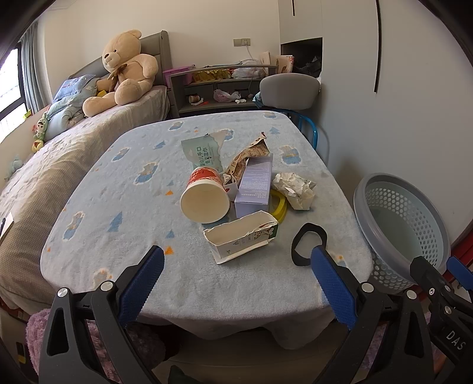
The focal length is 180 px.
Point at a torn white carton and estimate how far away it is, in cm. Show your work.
Position in the image: (233, 239)
Edge pixels: (211, 247), (276, 220)
Size in the image = sqrt((276 - 211)^2 + (247 - 220)^2) = 70 px
Actual size: about 8.5 cm
Distance = focal length * actual size / size in the image = 180 * 8.5 / 70 = 21.9 cm
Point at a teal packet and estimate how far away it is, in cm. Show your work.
Position in the image: (201, 151)
Edge pixels: (181, 146), (220, 151)
Size in the image = sqrt((220 - 181)^2 + (151 - 146)^2) = 39 px
Actual size: about 6.3 cm
Distance = focal length * actual size / size in the image = 180 * 6.3 / 39 = 29.1 cm
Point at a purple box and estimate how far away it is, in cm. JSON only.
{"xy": [252, 199], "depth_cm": 23.6}
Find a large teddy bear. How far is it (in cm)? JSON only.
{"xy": [135, 69], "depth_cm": 107.4}
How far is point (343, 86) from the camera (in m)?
0.62
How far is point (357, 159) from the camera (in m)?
0.65
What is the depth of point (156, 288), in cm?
20.4
